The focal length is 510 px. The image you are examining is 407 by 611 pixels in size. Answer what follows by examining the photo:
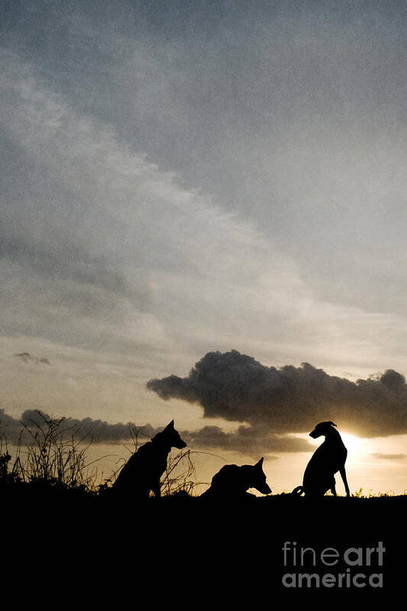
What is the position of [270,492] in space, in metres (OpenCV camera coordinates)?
(1.93, 5.36, 14.73)

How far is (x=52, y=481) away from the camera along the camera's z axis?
10617mm

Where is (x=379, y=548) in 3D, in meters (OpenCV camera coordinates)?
(2.92, 4.02, 8.48)

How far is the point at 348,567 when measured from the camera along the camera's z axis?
307 inches

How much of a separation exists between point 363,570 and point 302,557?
2.95 ft

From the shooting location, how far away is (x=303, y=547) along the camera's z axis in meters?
8.30

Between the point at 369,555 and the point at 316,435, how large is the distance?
20.7 feet

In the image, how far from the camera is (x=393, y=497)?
43.3 ft

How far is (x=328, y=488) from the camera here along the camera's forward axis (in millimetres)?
13562

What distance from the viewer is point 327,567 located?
7.82 meters

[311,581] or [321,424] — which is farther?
[321,424]

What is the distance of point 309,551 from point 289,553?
413 millimetres

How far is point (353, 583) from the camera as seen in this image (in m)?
7.37

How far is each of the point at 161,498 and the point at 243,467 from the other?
13.9 ft

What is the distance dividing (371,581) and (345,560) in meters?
0.63

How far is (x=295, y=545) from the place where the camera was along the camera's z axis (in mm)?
8336

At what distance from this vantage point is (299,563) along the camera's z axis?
307 inches

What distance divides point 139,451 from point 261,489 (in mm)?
4764

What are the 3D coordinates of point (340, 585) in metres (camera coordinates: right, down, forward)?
(1.95, 3.98, 7.30)
